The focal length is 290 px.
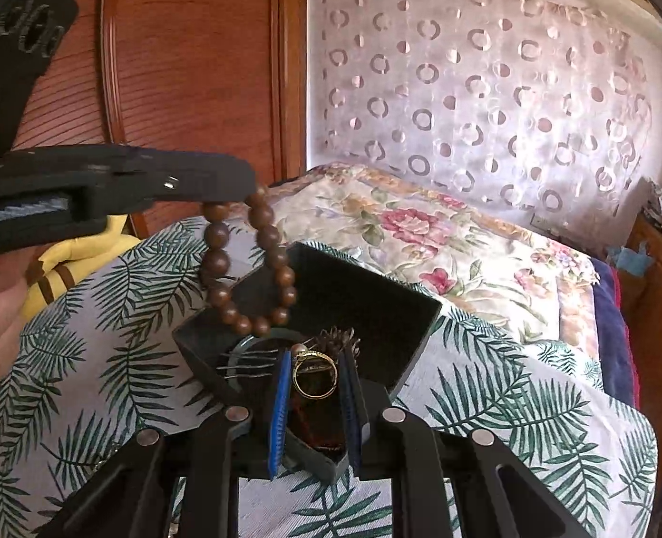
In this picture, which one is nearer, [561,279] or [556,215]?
[561,279]

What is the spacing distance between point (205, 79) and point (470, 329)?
3.424ft

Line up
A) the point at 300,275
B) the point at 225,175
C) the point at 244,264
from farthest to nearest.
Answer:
the point at 244,264, the point at 300,275, the point at 225,175

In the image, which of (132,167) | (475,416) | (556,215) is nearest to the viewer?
(132,167)

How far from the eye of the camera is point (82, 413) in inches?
5.92

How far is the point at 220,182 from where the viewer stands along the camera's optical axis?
4.33 inches

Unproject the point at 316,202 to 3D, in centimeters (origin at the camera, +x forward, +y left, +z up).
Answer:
(103.6, 4.9, 23.8)

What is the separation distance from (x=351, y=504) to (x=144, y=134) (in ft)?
3.17

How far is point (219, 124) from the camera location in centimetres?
92.4

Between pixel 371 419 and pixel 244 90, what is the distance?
119.0 centimetres

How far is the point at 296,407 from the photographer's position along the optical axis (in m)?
0.17

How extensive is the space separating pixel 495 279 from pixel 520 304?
0.373ft

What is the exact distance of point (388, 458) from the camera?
0.06m

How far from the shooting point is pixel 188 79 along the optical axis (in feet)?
2.38

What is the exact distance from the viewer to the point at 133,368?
19.4 cm

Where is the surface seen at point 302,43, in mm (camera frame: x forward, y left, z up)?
(1660, 176, 1652)

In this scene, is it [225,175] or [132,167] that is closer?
[132,167]

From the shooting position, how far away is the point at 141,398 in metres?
0.17

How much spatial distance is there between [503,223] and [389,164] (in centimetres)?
109.4

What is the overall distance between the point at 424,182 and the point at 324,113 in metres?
0.90

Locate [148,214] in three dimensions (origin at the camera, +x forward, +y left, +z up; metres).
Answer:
(0.797, 0.579, 0.183)

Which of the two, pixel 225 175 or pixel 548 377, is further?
pixel 548 377

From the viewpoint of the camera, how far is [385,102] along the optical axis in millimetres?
1730
